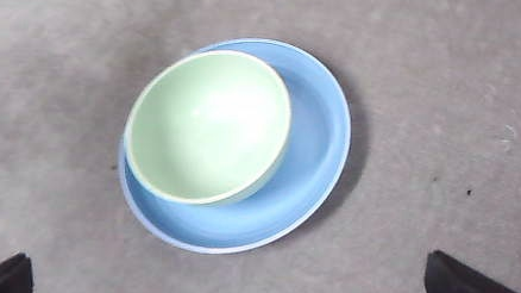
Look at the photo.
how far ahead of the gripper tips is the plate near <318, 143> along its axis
around 0.301 m
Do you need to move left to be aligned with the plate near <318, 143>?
no
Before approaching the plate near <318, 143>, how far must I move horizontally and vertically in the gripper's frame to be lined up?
0.073 m right / 0.087 m down
